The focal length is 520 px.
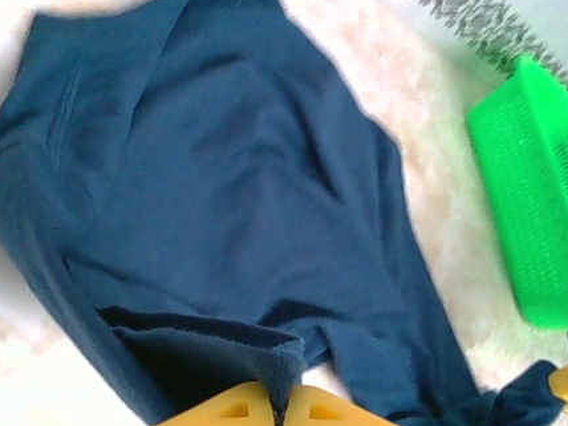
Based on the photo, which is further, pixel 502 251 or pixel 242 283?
pixel 502 251

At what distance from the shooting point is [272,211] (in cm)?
35.9

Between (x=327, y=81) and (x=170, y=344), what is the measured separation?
1.134ft

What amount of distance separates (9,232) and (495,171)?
1.956 feet

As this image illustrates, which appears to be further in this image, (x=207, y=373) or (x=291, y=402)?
(x=207, y=373)

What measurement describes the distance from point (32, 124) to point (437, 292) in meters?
0.36

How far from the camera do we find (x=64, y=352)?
248mm

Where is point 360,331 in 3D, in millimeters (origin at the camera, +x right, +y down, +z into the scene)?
(55, 85, 375)

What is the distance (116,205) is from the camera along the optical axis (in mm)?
287

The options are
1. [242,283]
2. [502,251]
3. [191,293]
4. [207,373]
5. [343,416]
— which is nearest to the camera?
[343,416]

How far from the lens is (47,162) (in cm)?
26.0

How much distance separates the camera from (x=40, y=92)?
0.909 feet

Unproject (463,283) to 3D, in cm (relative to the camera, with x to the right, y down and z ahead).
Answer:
(19.2, 7.5, 56.0)

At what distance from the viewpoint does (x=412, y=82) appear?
64.0 centimetres

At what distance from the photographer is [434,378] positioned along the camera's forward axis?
0.43 meters

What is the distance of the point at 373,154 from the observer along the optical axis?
458 mm

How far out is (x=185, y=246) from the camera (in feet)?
1.02

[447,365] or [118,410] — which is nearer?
[118,410]

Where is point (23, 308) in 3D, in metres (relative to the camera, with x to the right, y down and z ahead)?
(-0.123, 0.045, 0.241)

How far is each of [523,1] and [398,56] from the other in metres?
0.19

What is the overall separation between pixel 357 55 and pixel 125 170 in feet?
1.14

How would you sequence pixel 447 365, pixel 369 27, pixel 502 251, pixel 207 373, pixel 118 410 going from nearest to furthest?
pixel 207 373
pixel 118 410
pixel 447 365
pixel 369 27
pixel 502 251

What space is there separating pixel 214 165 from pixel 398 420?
8.91 inches
